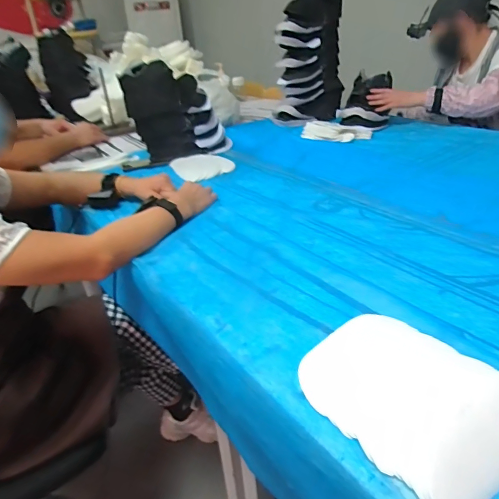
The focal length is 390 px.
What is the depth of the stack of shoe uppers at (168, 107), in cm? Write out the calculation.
Opposite edges: (159, 60), (186, 156)
Physical span ~ 29.5 cm
Apparent span = sqrt((186 - 159)**2 + (156 - 60)**2) = 100 px
Depth = focal length * physical span / apparent span = 390 * 29.5 / 100 = 115.0 cm
